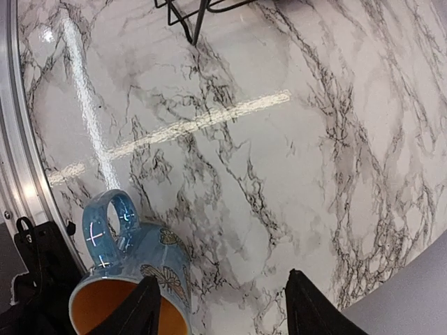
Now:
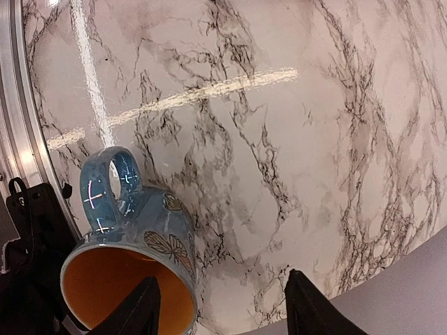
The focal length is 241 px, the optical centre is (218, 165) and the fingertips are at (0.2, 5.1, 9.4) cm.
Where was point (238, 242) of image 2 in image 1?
[233, 269]
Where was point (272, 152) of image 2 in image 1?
[259, 184]
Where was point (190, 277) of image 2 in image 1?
[183, 303]
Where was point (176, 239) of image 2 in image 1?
[170, 270]
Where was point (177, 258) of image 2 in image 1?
[171, 287]
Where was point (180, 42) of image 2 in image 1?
[166, 87]
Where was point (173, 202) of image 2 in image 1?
[168, 237]
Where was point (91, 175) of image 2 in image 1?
[92, 217]
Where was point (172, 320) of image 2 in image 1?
out of view
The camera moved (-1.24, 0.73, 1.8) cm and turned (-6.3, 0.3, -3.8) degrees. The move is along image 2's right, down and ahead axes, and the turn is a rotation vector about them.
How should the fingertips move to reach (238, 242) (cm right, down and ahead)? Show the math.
Same point in image 1: (233, 269)
Lens distortion: small
With the camera's turn undone = (233, 269) rotated by (6.3, -0.3, 3.8) degrees = (225, 240)
Disparity in x = 225 - 238 = -13 px
Pixels from centre = 225 - 218 = 7 px
Depth = (focal length * move right - pixels from centre * move ahead) / disparity = (241 * (-1.24) - 7 * 1.8) / (-13) = (-298.84 - 12.6) / (-13) = -311.44 / (-13) = 24.0 cm
Right of the camera: about 2.1 cm
Down from the camera: about 7.9 cm
From the fingertips = (right, down, depth) - fingertips = (2.1, 7.9, 24.0) - (0.2, 5.1, 9.4) = (1.9, 2.8, 14.6) cm
Between the fingers? no
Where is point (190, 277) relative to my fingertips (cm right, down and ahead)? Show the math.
Same point in image 1: (183, 303)
Lens distortion: too large to triangulate
Depth by eye: about 12.3 cm
Right of the camera: about -1.5 cm
Down from the camera: about 6.2 cm
From the fingertips = (right, down, depth) - fingertips = (-1.5, 6.2, 12.3) - (0.2, 5.1, 9.4) = (-1.7, 1.1, 2.9) cm
Between the fingers? no
